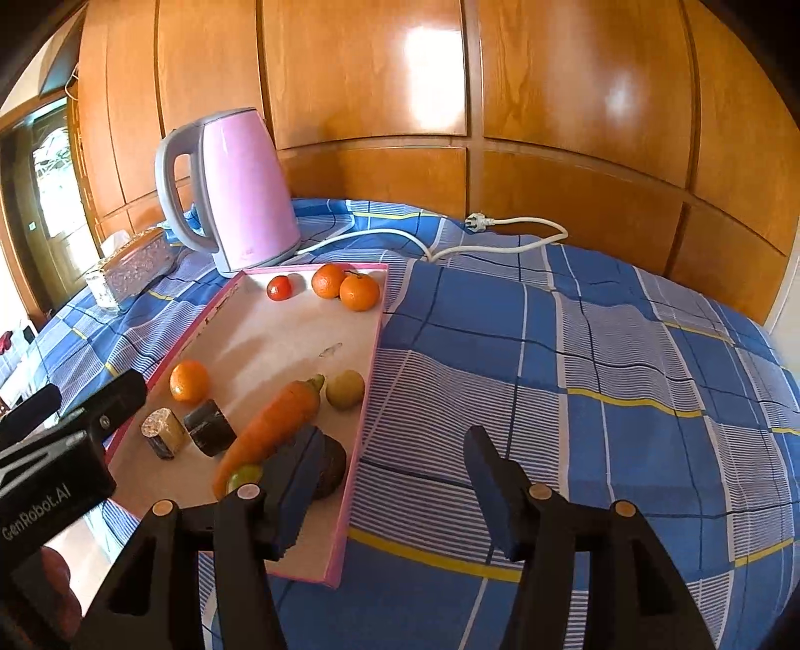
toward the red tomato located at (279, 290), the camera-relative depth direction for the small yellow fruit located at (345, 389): farther
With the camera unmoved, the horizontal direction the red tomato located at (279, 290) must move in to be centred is right.
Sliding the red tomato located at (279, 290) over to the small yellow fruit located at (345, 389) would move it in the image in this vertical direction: down.
